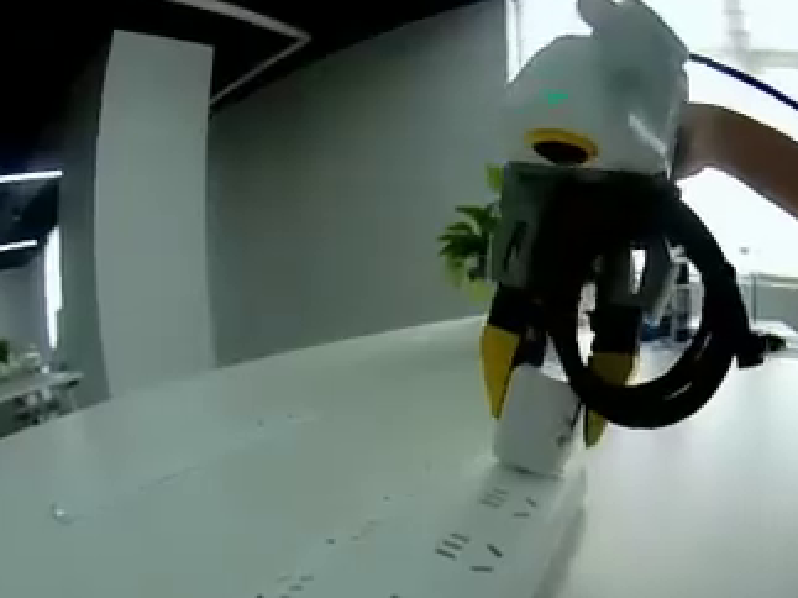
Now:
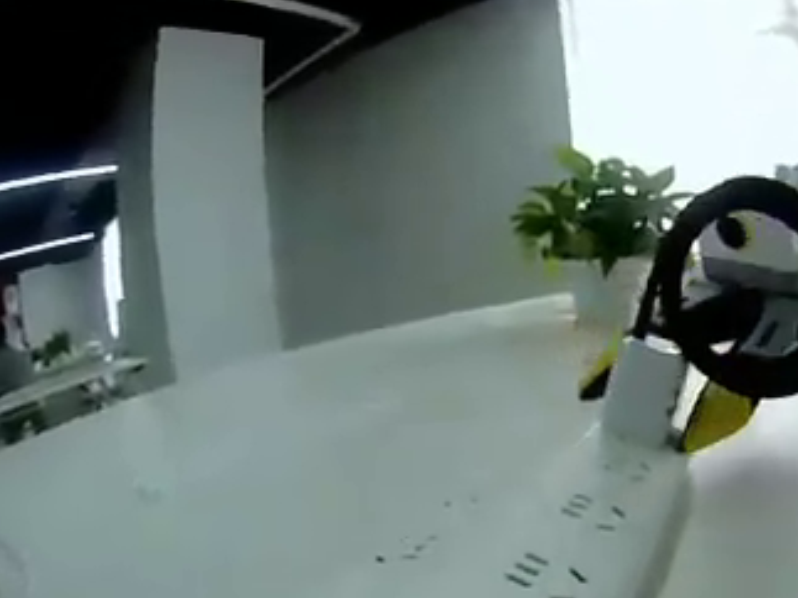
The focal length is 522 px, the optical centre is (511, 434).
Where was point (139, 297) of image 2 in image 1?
[77, 308]
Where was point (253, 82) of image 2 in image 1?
[200, 91]
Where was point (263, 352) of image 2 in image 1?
[194, 368]
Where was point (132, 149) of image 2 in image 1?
[78, 154]
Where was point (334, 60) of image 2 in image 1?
[281, 72]
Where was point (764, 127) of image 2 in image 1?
hidden
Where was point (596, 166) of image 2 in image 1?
hidden
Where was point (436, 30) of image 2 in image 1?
[382, 45]
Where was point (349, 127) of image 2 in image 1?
[291, 140]
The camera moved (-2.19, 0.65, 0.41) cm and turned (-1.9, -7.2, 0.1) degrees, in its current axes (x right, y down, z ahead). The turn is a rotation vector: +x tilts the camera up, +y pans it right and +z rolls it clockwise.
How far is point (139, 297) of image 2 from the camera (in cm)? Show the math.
Same point in image 1: (77, 308)
Lens distortion: too large to triangulate
Depth by eye ≈ 232.8 cm
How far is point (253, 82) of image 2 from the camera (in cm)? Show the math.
Same point in image 1: (200, 91)
Lens distortion: too large to triangulate
Depth by eye ≈ 252.5 cm
